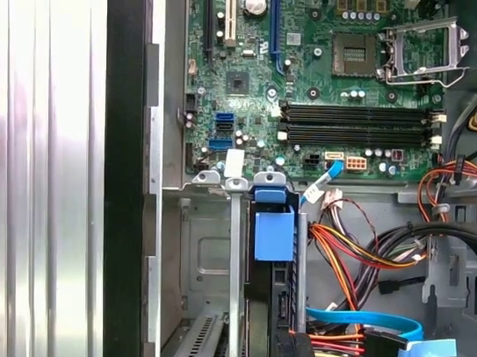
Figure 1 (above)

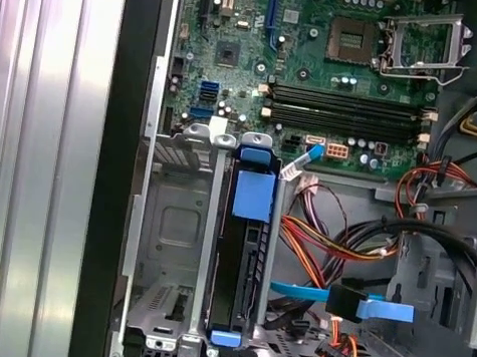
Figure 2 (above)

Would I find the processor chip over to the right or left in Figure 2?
Right.

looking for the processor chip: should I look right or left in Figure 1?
Right.

